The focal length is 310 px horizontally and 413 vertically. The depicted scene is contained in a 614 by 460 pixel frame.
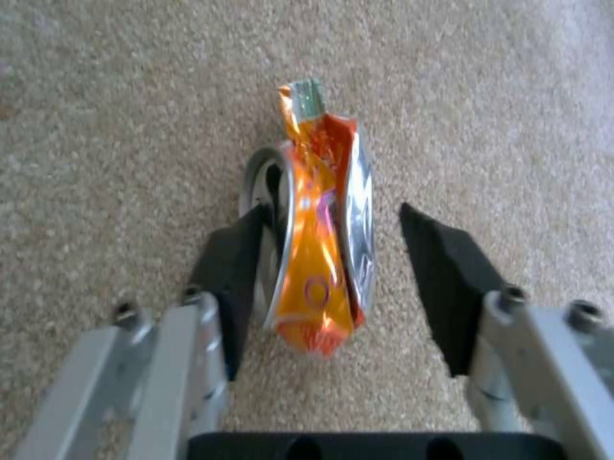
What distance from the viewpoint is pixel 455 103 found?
242 mm

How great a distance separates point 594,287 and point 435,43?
245 mm

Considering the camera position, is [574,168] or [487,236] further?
[574,168]

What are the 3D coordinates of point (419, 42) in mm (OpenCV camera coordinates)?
(84, -107, 233)

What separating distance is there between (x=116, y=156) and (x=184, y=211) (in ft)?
0.11

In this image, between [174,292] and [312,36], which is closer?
[174,292]

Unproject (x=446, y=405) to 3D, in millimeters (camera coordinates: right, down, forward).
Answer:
(90, 84, 199)

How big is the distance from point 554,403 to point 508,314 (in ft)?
0.07

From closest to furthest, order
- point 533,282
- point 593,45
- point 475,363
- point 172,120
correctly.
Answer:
point 475,363
point 172,120
point 533,282
point 593,45

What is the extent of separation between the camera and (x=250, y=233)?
0.11 metres

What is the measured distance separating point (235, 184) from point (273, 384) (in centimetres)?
7.7

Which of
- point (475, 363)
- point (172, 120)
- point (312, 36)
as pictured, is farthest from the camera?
point (312, 36)

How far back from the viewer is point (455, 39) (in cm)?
25.3

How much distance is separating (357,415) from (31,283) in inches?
6.11

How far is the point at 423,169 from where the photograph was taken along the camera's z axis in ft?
0.71

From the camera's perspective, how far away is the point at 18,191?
11.8 cm

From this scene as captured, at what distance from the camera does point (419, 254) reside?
115mm

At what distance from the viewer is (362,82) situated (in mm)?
202

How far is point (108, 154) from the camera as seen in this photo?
0.436 feet

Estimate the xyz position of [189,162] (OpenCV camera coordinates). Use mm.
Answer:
(-56, -25, 148)

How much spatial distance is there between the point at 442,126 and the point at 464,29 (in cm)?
8.2

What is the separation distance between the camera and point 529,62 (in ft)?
0.99

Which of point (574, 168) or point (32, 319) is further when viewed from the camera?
point (574, 168)
